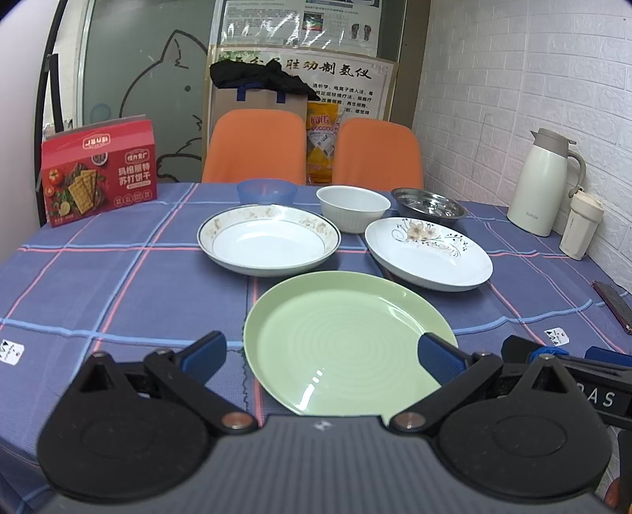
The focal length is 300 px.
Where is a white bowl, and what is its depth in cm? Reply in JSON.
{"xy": [354, 213], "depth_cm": 40.2}
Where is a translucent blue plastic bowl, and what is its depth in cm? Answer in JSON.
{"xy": [247, 191], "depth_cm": 46.9}
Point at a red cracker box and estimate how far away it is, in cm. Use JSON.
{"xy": [99, 167], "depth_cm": 37.4}
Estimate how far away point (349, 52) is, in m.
1.186
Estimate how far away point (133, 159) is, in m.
0.416
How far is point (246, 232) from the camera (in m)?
0.388
